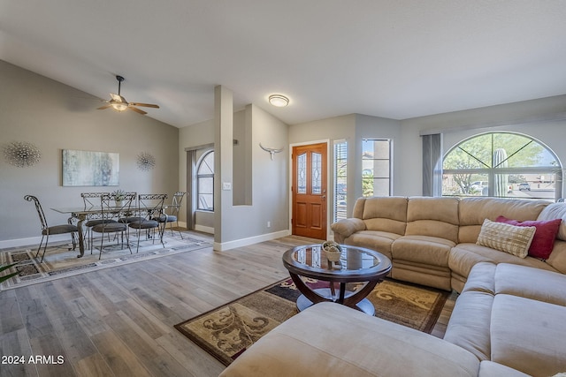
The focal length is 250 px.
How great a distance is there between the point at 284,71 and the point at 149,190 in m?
4.71

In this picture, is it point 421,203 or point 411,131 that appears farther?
point 411,131

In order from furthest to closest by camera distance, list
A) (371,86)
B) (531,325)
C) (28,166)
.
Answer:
1. (28,166)
2. (371,86)
3. (531,325)

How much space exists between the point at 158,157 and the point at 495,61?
22.5 ft

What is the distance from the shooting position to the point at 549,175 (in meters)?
3.82

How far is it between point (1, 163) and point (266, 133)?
4.82 meters

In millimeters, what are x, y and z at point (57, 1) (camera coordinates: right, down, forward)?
(-2619, -2182, 2951)

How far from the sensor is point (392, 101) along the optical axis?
4.32m

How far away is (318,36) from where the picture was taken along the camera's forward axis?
294 centimetres

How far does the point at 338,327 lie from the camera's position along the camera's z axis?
3.60ft

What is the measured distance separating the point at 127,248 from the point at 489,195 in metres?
6.37

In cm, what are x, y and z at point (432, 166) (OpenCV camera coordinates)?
(277, -41, 469)

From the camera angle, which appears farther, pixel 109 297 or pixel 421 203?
pixel 421 203

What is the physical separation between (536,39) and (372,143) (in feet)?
8.66

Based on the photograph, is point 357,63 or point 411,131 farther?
point 411,131

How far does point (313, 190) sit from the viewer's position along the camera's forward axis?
5430 millimetres

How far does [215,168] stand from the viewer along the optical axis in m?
4.48

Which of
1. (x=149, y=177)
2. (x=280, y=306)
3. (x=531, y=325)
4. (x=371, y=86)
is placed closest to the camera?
(x=531, y=325)

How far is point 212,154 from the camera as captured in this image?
649 cm

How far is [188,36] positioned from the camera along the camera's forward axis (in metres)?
3.22

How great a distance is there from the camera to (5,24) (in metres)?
3.52

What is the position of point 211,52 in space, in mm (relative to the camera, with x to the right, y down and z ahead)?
(-977, -1869, 3480)

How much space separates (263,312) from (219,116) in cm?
327
